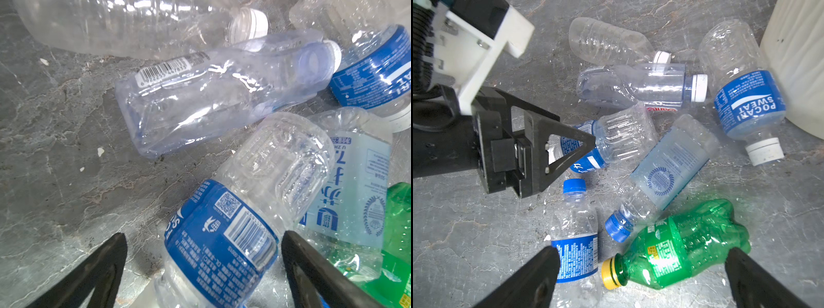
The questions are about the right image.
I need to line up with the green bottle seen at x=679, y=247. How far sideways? right: 3.8 cm
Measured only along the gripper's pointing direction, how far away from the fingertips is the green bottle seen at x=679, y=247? 5.2 cm
